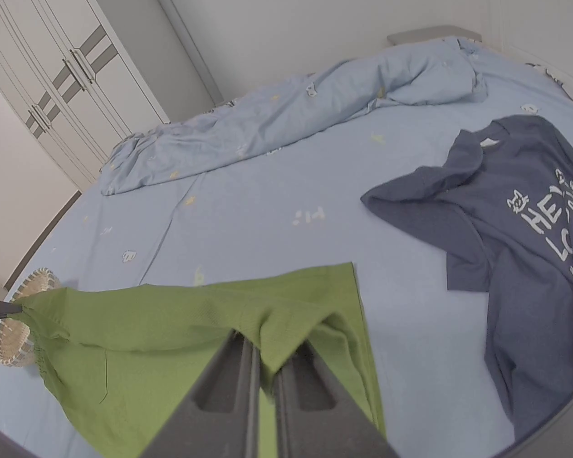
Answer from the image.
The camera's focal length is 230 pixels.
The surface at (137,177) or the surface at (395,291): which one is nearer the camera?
surface at (395,291)
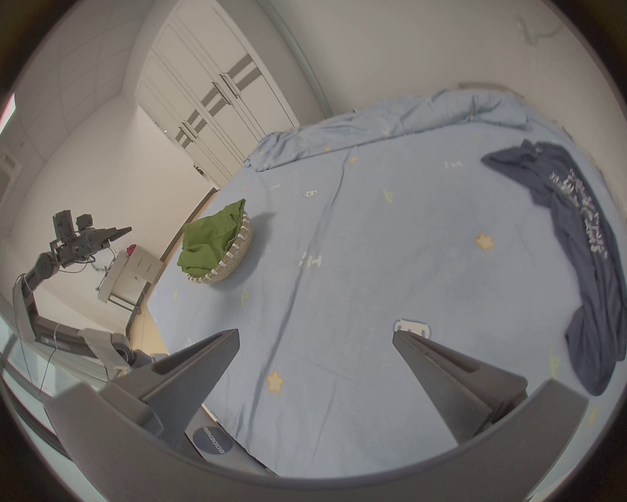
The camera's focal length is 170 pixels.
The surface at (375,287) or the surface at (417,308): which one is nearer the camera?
surface at (417,308)
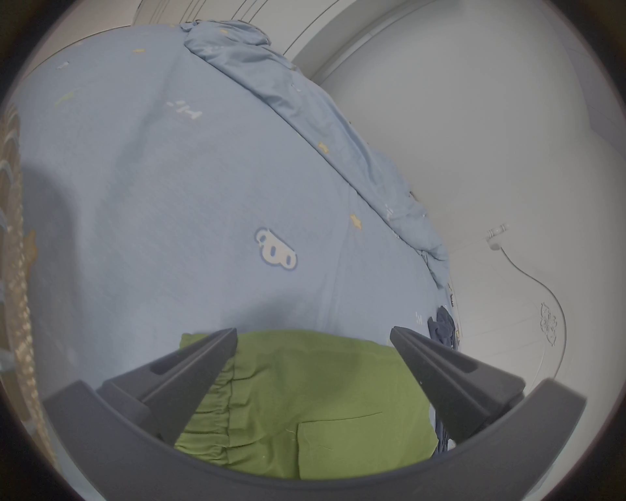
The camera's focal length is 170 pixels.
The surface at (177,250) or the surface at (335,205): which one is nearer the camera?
surface at (177,250)
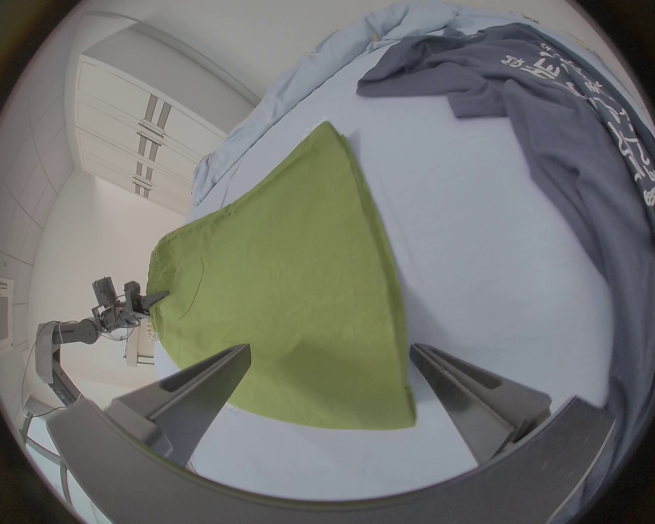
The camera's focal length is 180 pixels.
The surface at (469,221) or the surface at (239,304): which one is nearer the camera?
surface at (469,221)
